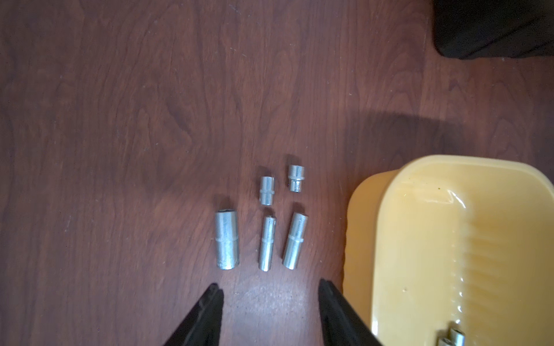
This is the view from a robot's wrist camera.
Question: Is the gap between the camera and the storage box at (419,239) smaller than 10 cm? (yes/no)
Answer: No

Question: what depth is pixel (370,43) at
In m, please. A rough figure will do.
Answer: 0.21 m

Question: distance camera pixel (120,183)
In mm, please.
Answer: 171 mm

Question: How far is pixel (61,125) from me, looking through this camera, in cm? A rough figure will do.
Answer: 17 cm

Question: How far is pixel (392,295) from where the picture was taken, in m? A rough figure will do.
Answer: 0.21 m

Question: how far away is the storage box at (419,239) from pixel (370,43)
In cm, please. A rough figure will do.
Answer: 20 cm

